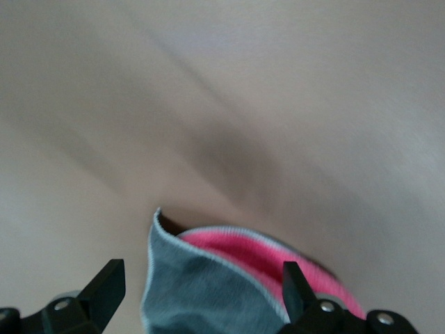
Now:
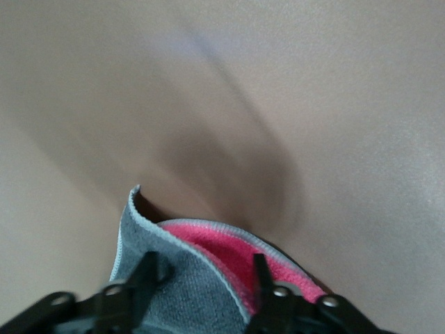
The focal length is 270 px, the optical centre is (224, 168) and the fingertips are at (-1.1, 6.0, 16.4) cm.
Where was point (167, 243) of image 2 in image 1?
[188, 252]
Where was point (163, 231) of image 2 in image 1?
[183, 242]
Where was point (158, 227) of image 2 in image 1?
[179, 240]
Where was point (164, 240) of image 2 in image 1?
[185, 249]
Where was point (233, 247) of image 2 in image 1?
[240, 244]
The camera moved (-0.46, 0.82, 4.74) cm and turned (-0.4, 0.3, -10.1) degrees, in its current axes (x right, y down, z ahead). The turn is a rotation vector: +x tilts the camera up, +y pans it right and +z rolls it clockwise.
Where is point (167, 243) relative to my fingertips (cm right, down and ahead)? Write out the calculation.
Match in image 1: (188, 252)
Lens distortion: small
Without the rotation = (188, 252) rotated by (0.4, -0.3, 10.1) degrees = (173, 242)
Shift in x = 173 − 167 = 6 px, too small to triangulate
Depth ≈ 14.6 cm
Right of the camera = (x − centre x) × depth / focal length = (167 − 224) × 14.6 / 270 = -3.1 cm
Down from the camera = (y − centre y) × depth / focal length = (243 − 168) × 14.6 / 270 = 4.1 cm
From the fingertips = (right, down, depth) − fingertips = (-3.1, 4.1, 14.6) − (-1.1, 6.0, 16.4) = (-2.0, -1.9, -1.8) cm
Between the fingers? no
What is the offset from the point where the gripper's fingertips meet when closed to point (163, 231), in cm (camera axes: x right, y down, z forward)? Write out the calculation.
Match in image 1: (183, 242)
Lens distortion: small
Without the rotation = (183, 242) rotated by (0.4, -0.3, 10.1) degrees = (169, 232)
Shift in x = 169 − 163 = 6 px, too small to triangulate
Depth ≈ 14.8 cm
Right of the camera = (x − centre x) × depth / focal length = (163 − 224) × 14.8 / 270 = -3.3 cm
Down from the camera = (y − centre y) × depth / focal length = (231 − 168) × 14.8 / 270 = 3.5 cm
From the fingertips = (right, down, depth) − fingertips = (-3.3, 3.5, 14.8) − (-1.1, 6.0, 16.4) = (-2.2, -2.5, -1.6) cm
Between the fingers? no
